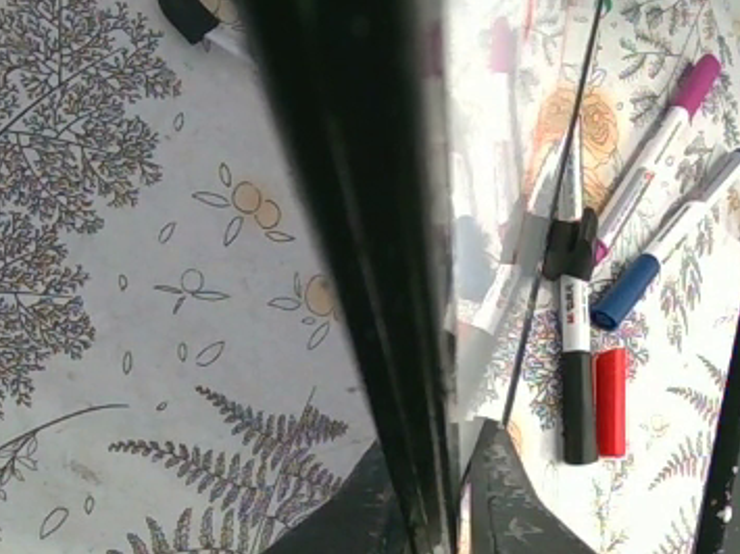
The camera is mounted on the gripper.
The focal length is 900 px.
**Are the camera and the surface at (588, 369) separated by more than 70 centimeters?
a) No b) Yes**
a) No

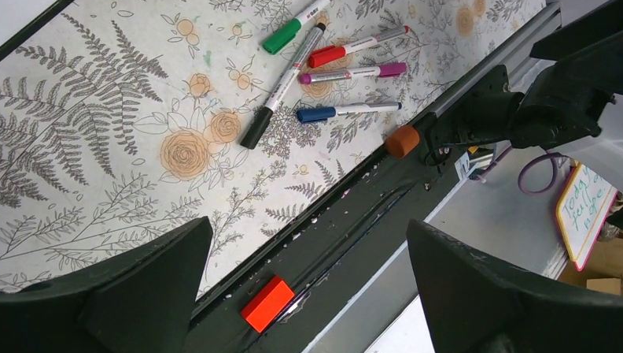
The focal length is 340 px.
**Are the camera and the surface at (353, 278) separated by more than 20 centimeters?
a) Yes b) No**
a) Yes

